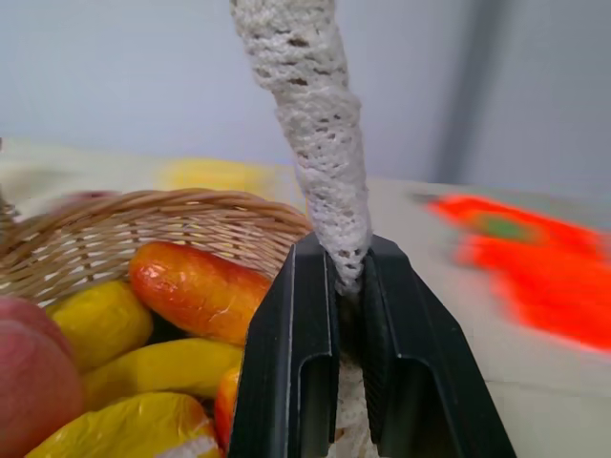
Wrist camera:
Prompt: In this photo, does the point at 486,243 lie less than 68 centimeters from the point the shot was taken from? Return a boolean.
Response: true

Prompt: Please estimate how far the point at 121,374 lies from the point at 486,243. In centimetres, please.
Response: 37.7

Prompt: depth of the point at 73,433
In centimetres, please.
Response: 13.4

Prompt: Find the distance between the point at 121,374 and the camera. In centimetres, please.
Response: 19.0

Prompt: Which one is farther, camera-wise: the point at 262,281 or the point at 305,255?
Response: point at 262,281

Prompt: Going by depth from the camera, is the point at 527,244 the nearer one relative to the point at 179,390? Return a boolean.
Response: false

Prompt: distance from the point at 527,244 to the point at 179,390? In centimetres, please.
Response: 37.3

